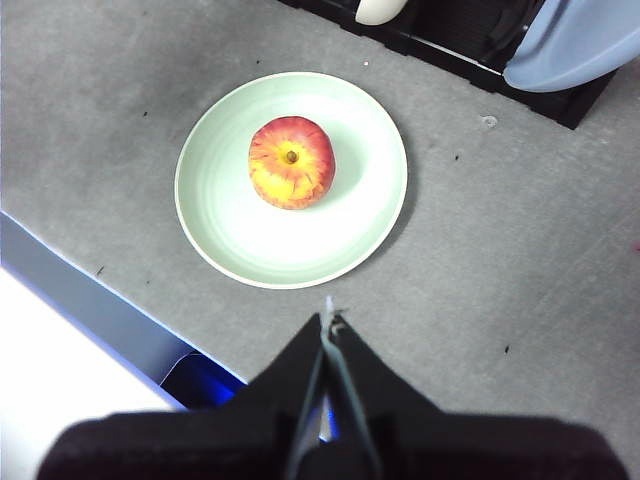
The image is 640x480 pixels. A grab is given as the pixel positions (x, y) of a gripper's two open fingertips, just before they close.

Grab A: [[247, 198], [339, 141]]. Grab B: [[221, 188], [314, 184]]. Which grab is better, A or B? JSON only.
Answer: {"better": "A", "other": "finger_hits_object"}

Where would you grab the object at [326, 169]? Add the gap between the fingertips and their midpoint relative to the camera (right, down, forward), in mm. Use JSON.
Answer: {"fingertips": [[243, 189], [344, 149]], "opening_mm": 90, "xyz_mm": [-28, -57, 370]}

